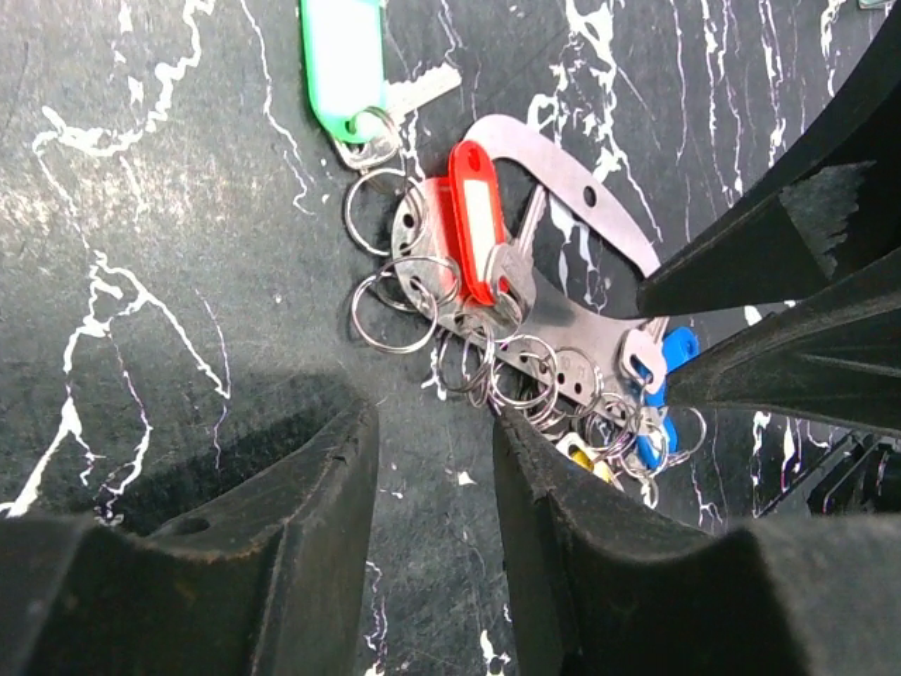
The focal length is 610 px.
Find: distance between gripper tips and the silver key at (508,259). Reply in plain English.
Straight-line range from the fingertips to the silver key at (508,259): 6.3 centimeters.
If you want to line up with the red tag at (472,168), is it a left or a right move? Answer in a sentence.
Compared with the jaws, the red tag at (472,168) is off to the right.
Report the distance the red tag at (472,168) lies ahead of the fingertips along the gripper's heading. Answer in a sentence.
Measured along the approach axis, the fingertips are short of the red tag at (472,168) by 7.3 centimeters.
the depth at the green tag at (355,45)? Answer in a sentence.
The camera sees the green tag at (355,45) at a depth of 16.2 centimeters.
